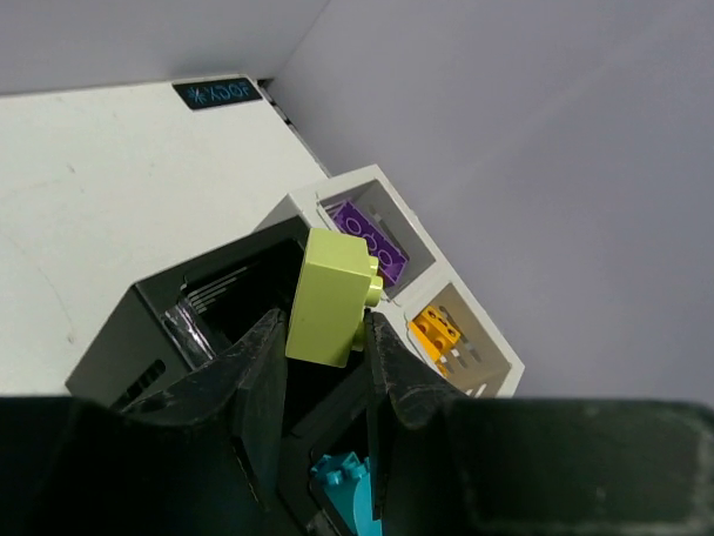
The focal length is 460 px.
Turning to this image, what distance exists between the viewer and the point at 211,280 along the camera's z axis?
215 mm

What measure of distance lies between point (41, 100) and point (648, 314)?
22.97 inches

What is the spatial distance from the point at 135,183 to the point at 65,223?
0.068 metres

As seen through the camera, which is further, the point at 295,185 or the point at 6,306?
the point at 295,185

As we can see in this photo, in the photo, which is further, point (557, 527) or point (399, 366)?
point (399, 366)

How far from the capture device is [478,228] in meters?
0.530

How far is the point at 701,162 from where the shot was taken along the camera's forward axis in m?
0.410

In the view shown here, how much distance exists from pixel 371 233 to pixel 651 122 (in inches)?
11.25

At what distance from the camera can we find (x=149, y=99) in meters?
0.409

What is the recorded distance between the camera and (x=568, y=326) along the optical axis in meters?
0.523

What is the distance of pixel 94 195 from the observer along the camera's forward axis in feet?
1.076

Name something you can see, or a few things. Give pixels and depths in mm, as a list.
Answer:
- lime brick (331, 294): 131 mm
- black bin (129, 336): 193 mm

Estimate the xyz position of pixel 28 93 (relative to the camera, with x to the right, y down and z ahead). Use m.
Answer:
(-0.246, -0.131, 0.336)

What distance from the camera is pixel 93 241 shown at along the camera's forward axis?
31.1 cm

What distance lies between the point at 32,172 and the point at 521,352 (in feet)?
1.707

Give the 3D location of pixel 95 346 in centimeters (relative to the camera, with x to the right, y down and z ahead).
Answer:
(-12.5, 3.7, 21.6)

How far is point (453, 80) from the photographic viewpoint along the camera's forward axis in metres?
0.480

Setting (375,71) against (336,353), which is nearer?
(336,353)
